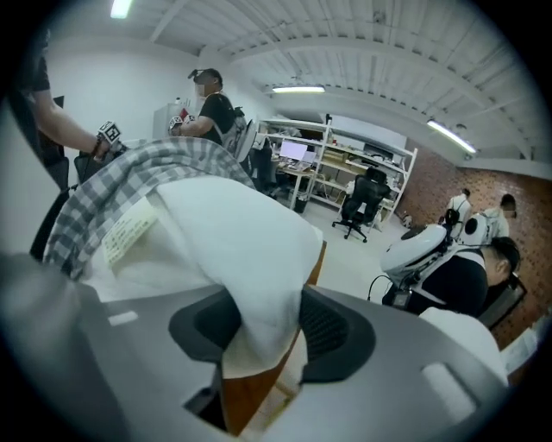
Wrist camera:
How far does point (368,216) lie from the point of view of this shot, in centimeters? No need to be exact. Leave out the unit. 183
